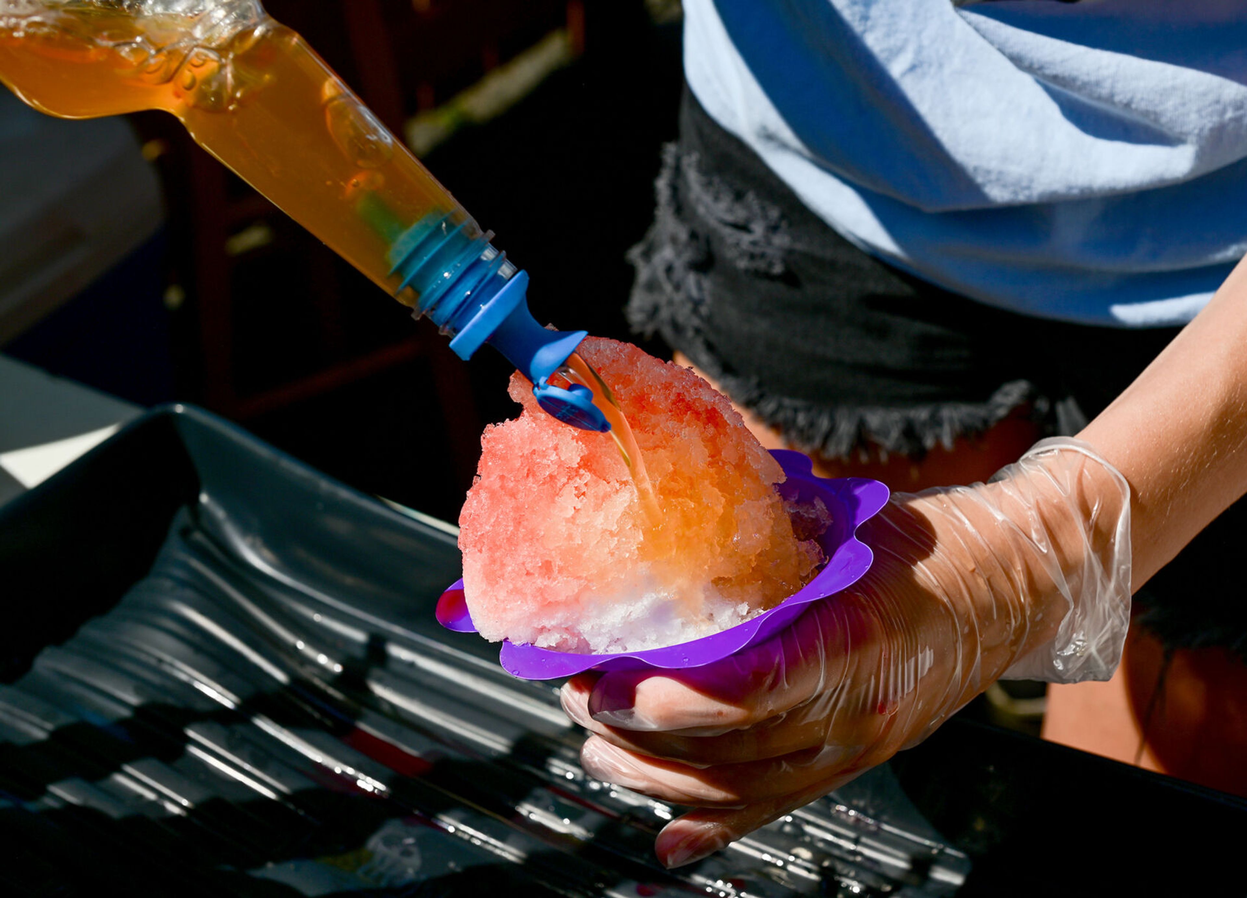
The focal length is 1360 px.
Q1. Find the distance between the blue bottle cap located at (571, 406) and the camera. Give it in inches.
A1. Approximately 14.3 inches

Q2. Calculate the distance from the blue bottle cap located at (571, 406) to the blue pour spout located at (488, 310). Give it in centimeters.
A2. Approximately 3.4 centimeters

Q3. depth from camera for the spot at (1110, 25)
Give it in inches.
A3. Approximately 18.2 inches

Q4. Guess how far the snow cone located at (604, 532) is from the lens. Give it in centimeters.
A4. Approximately 38.0 centimeters

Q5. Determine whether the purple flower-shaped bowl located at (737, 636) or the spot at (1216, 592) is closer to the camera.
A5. The purple flower-shaped bowl located at (737, 636)

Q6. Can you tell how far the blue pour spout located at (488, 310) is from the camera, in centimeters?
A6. Approximately 36.0 centimeters

